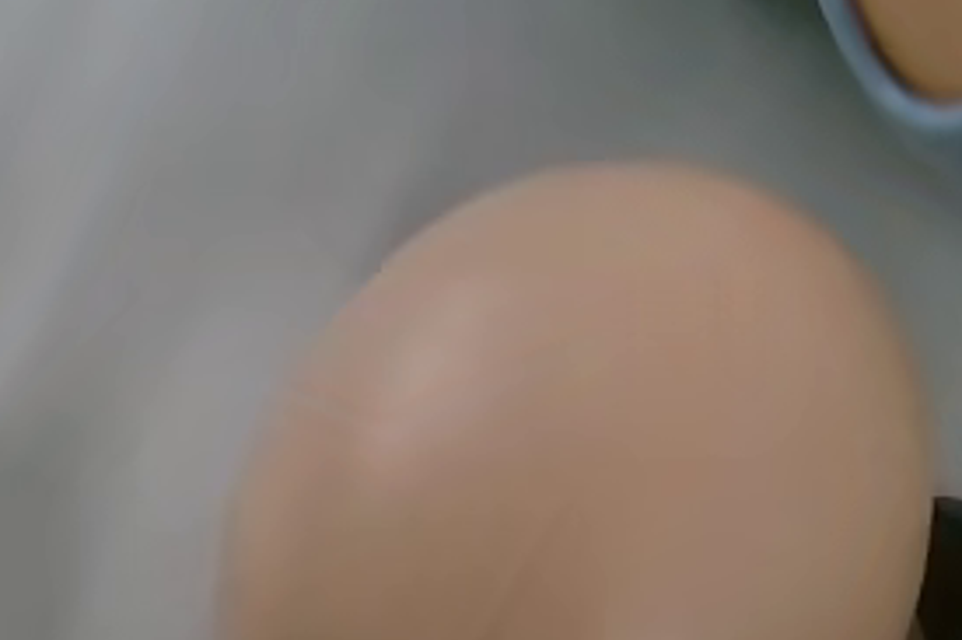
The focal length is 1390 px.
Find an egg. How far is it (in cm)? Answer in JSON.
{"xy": [585, 501], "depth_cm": 7.4}
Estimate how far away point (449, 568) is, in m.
0.075
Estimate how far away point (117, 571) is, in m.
0.115
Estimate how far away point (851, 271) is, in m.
0.086
